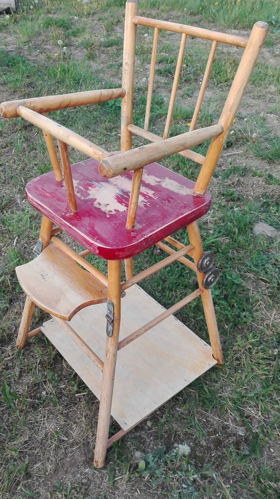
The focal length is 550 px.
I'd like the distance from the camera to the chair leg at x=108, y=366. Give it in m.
Approximately 1.25 m.
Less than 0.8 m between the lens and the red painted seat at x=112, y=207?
Nope.
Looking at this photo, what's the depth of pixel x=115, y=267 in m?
Approximately 1.19 m.
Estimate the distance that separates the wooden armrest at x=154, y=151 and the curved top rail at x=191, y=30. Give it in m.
Approximately 0.41 m.
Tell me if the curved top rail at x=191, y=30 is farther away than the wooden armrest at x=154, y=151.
Yep.
